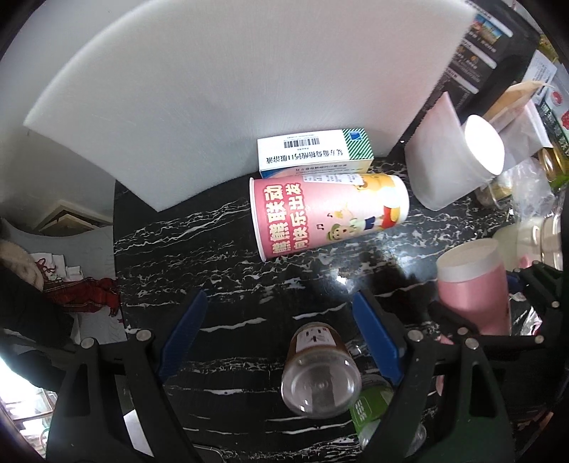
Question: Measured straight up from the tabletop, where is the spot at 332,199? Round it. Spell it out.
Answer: Eight centimetres

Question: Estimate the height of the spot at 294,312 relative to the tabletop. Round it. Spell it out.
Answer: Zero centimetres

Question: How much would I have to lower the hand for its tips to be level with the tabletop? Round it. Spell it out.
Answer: Fourteen centimetres

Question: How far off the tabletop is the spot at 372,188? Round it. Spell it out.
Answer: Seven centimetres

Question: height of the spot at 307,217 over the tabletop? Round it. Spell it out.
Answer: Eight centimetres

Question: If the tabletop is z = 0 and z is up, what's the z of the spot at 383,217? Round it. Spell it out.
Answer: Six centimetres

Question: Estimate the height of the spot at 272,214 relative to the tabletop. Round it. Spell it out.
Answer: Nine centimetres

